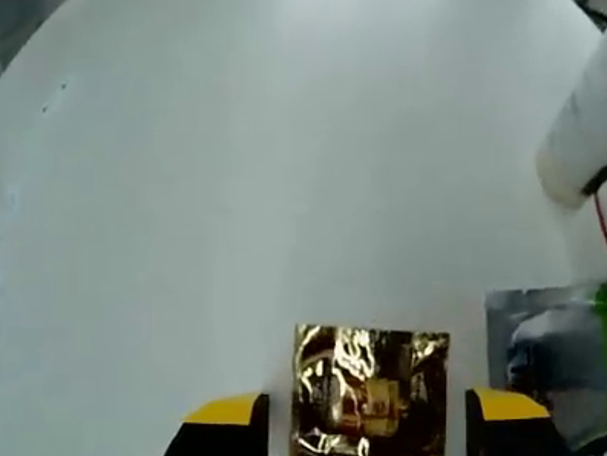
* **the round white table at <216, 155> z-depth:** 17cm
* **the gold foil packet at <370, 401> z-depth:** 11cm
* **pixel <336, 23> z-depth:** 21cm
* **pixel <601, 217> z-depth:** 9cm
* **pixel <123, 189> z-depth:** 18cm
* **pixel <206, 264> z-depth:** 15cm
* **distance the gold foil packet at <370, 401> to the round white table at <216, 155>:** 14cm
